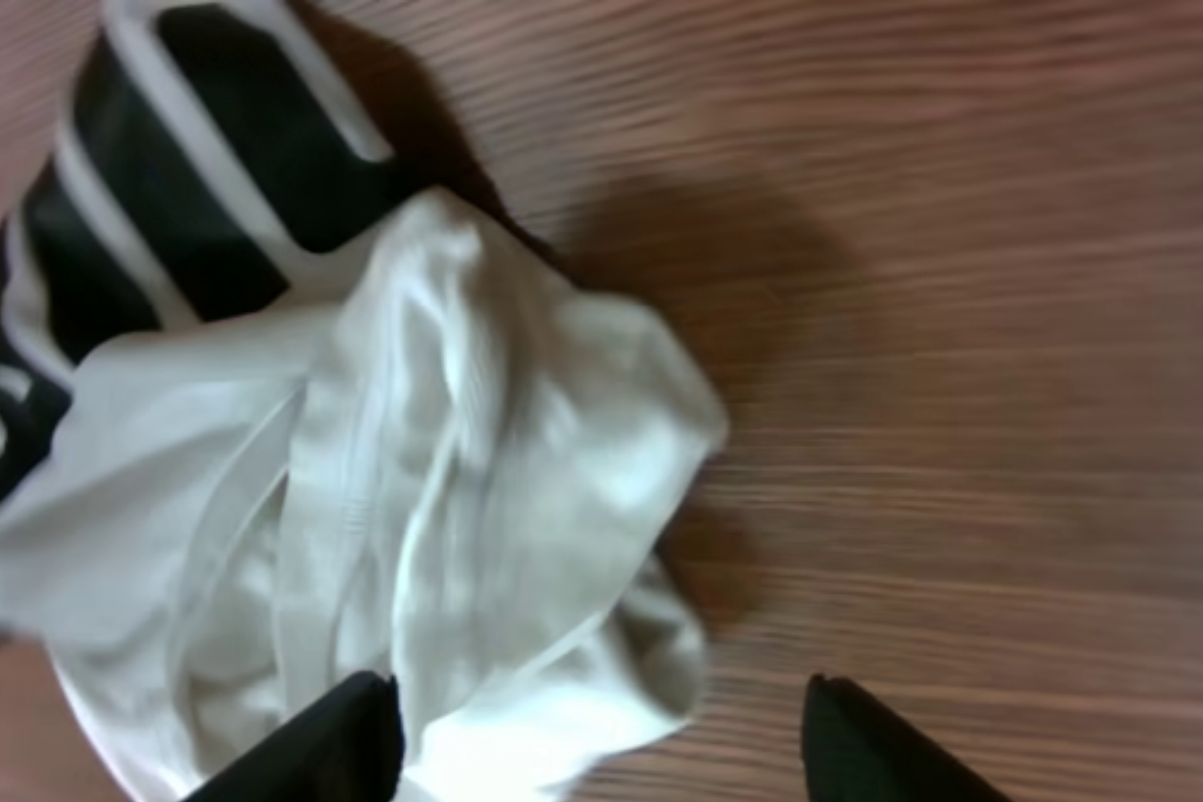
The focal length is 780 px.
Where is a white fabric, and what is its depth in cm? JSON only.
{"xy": [361, 485], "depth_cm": 16.4}
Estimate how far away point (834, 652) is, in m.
0.18
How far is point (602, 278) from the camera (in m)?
0.17
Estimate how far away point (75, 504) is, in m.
0.20
